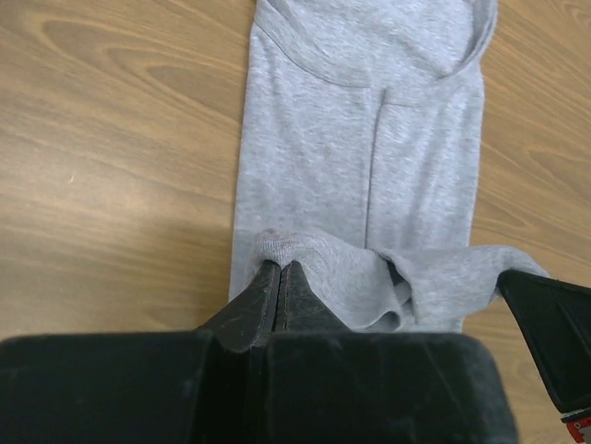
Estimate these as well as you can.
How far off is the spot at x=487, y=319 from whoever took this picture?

0.335 metres

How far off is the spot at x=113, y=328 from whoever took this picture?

0.216 metres

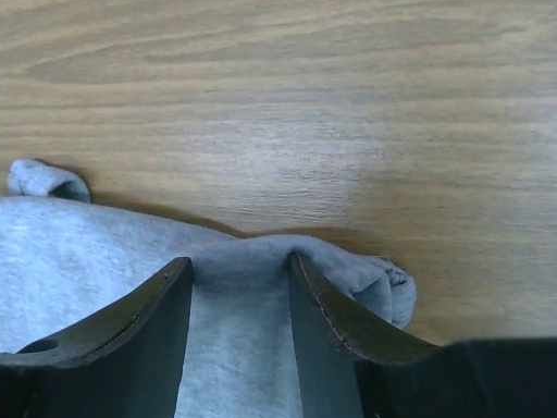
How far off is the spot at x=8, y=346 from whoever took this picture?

0.214 metres

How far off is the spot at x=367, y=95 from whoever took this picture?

0.145 metres

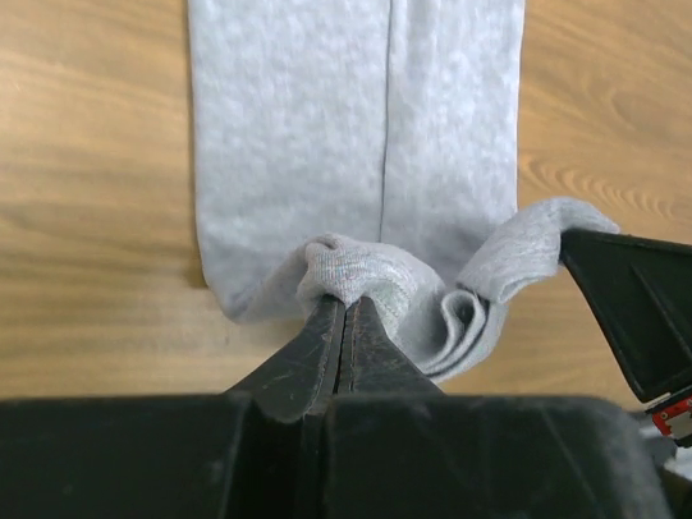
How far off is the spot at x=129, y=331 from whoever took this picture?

0.217 metres

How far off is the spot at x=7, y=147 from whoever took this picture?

0.187 metres

